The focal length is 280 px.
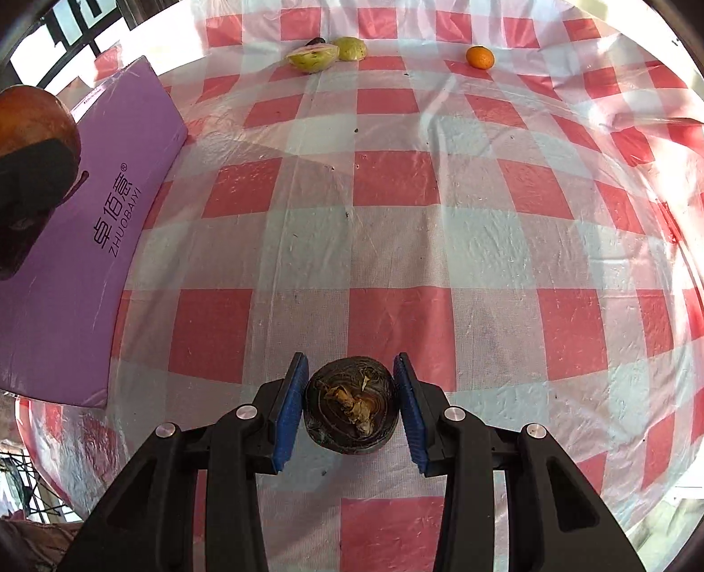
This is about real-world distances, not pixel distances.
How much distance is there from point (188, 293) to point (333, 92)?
23.7cm

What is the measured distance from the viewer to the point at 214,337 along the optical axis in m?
0.147

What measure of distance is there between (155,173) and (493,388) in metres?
0.307

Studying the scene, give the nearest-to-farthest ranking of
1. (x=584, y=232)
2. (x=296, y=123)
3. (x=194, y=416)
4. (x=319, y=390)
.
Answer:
1. (x=319, y=390)
2. (x=194, y=416)
3. (x=584, y=232)
4. (x=296, y=123)

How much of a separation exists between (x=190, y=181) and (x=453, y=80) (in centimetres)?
29.9

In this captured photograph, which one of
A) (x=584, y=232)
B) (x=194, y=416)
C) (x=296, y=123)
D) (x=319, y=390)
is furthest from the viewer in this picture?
(x=296, y=123)

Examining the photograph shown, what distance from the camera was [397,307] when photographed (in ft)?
0.473

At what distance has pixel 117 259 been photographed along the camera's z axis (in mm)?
157

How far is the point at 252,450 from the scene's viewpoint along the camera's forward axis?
2.51 inches

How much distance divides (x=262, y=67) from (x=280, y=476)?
1.503 feet

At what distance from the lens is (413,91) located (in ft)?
0.748

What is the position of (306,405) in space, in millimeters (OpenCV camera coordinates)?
(-18, 47, 101)

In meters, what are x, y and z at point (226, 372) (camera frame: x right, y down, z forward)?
(-0.070, 0.048, 0.139)

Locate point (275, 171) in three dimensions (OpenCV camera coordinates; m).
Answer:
(-0.058, -0.087, 0.192)

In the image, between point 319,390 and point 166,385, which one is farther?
point 166,385

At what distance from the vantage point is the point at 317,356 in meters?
0.138

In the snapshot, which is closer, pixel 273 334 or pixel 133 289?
pixel 273 334

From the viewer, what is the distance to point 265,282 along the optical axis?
0.157 meters

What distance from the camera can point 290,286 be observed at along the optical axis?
0.507 feet

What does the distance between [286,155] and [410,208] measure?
0.358 ft

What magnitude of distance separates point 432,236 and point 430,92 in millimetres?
187

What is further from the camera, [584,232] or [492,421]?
[584,232]

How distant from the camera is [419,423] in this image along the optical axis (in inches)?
2.97
